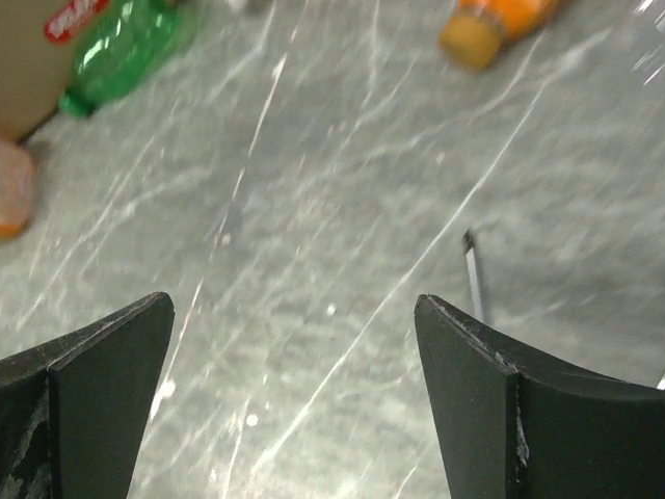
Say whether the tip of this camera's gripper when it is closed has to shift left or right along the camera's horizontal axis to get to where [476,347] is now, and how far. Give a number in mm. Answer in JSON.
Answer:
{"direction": "right", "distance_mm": 43}

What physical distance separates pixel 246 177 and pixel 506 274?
0.22 m

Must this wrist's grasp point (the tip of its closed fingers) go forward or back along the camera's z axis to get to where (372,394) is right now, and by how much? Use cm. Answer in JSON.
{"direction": "forward", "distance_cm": 14.0}

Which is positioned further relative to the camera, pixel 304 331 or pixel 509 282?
pixel 304 331

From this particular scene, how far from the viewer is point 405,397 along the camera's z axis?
281 mm

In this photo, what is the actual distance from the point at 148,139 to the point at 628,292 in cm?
41.5

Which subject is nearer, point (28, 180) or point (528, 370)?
point (528, 370)

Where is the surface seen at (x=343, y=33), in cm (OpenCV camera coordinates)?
(0.9, -18.7, 39.0)

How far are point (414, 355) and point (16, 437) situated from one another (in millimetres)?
243

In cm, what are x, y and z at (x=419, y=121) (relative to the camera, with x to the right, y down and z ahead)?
(6.4, -9.5, 33.7)

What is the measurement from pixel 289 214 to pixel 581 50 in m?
0.23

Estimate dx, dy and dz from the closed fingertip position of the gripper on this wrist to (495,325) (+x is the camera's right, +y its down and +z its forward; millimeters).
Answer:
(110, 28, 127)

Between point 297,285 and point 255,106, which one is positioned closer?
point 297,285

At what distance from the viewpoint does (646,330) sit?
249 millimetres

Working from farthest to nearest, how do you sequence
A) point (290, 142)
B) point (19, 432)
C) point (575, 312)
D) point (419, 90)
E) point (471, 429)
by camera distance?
1. point (290, 142)
2. point (419, 90)
3. point (575, 312)
4. point (471, 429)
5. point (19, 432)

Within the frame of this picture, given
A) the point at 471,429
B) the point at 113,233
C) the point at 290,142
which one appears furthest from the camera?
the point at 113,233

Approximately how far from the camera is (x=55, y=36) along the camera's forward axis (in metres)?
0.44

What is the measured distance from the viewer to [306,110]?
37.8 centimetres

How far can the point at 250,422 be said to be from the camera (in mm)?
312

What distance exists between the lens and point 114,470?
0.347 feet

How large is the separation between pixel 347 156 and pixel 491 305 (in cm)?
15.3

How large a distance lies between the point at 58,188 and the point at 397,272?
1.256 feet

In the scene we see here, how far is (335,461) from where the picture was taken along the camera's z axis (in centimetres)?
28.4

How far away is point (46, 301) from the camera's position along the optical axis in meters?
0.42

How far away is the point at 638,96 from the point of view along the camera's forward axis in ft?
0.94

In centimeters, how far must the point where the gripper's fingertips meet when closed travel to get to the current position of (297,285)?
18.3

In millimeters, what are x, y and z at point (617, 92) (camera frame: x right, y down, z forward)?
(181, -100, 293)
